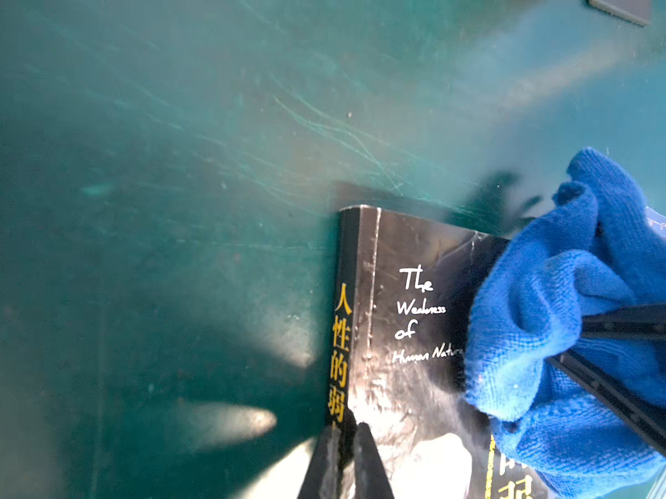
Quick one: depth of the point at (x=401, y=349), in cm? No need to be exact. 9 centimeters
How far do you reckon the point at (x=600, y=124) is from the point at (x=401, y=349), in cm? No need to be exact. 24 centimeters
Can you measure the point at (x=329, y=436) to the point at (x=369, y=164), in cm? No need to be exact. 8 centimeters
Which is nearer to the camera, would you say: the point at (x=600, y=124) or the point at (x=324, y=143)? the point at (x=324, y=143)
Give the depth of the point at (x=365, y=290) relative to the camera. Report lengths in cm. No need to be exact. 9 centimeters
